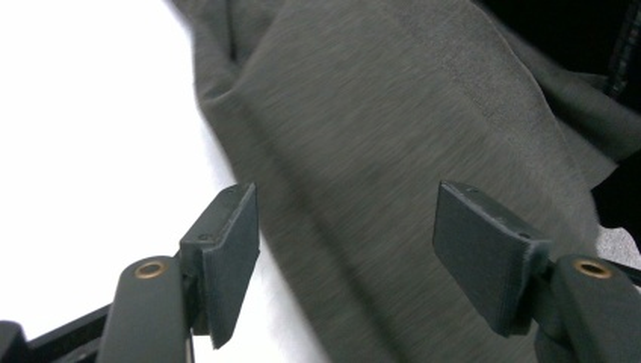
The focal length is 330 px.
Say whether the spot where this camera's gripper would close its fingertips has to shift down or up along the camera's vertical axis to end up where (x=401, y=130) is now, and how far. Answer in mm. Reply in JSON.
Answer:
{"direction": "up", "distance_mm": 36}

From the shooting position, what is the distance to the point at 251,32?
0.22 metres

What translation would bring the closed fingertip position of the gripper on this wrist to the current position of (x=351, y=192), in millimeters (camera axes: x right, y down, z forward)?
(7, -2, 61)

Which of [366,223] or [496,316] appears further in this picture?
[366,223]

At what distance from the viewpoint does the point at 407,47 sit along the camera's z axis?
196 millimetres

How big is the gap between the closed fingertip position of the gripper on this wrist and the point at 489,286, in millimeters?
50

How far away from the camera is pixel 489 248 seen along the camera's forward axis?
7.9 centimetres

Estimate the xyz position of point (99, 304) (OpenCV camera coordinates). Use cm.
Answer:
(-11.0, 6.1, 16.1)

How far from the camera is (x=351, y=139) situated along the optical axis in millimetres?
180

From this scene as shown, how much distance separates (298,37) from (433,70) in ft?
0.27

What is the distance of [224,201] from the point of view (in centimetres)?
8.8

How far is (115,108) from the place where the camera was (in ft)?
0.67

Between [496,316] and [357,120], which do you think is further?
[357,120]

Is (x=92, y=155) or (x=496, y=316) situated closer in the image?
(x=496, y=316)

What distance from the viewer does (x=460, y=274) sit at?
0.297ft

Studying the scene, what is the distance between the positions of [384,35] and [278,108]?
79 mm

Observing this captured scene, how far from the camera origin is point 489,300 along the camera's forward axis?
7.9 centimetres

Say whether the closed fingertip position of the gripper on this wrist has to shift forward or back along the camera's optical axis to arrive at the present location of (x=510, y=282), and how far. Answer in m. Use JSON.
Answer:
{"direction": "back", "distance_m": 0.041}

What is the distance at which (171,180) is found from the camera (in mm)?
197

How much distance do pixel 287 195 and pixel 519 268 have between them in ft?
0.42

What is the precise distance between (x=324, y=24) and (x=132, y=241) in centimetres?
16.7

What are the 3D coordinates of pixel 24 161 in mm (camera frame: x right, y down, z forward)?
(-159, -11, 175)

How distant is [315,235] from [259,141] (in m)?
0.06

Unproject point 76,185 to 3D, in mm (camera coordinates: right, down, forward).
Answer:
(-134, 2, 179)

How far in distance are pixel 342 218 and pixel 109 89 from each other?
0.17 metres
